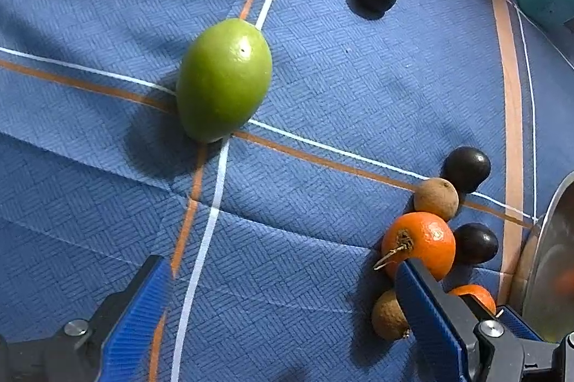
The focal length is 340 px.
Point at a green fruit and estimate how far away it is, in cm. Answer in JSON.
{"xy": [224, 79], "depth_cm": 12.0}
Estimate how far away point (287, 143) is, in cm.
15.6
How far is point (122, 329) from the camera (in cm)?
6.9
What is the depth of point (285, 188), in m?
0.151
